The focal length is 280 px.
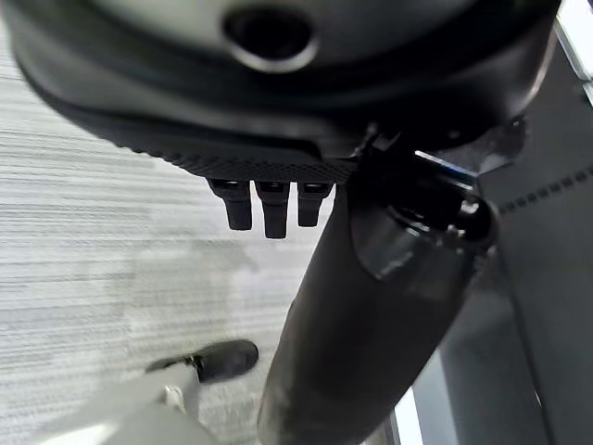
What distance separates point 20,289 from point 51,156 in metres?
0.26

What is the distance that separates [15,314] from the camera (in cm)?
46.3

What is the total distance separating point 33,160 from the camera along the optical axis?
53.8 cm

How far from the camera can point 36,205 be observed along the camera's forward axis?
1.700ft

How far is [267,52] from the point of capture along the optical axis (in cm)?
4.3

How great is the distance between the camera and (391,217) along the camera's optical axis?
60 mm

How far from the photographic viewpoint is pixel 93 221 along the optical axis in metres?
0.54

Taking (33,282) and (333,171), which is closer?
(333,171)

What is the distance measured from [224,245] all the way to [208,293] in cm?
10.3

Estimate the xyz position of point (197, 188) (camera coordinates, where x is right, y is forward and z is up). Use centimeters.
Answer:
(-24.5, 61.3, 9.7)

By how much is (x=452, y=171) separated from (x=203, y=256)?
574mm

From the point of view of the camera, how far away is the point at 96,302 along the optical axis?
1.646ft

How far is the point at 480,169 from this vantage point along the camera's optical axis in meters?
0.06

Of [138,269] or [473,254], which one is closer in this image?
[473,254]

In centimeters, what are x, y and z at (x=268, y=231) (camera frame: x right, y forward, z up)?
(-3.0, 19.8, 0.1)

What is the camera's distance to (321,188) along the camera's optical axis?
0.377 ft

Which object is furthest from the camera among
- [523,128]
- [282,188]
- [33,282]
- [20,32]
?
[33,282]

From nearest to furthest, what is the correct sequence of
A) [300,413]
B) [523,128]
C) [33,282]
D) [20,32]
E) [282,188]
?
1. [20,32]
2. [523,128]
3. [300,413]
4. [282,188]
5. [33,282]

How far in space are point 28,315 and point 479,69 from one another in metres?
0.68

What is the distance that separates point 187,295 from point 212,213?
175mm

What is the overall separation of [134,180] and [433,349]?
659 mm

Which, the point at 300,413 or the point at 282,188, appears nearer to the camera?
the point at 300,413

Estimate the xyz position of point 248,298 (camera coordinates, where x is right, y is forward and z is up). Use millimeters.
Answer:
(-126, 576, -135)
